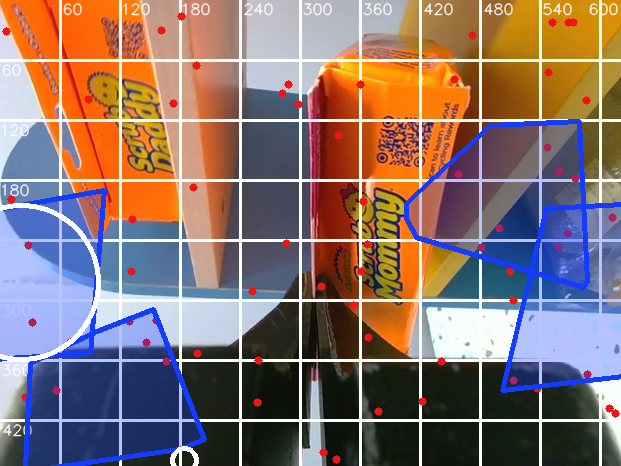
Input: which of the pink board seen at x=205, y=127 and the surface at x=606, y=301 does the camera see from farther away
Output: The surface at x=606, y=301.
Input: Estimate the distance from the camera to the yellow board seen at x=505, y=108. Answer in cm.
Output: 15.7cm.
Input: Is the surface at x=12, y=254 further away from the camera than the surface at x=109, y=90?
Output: Yes.
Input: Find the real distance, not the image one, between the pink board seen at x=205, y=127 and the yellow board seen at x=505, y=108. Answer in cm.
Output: 12.1cm.
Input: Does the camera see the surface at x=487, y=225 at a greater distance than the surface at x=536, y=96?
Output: Yes.
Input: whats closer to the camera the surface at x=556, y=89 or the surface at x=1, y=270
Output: The surface at x=556, y=89.
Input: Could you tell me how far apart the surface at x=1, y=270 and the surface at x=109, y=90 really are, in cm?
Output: 80.3cm.
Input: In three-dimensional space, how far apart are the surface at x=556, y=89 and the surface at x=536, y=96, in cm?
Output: 1.0cm.
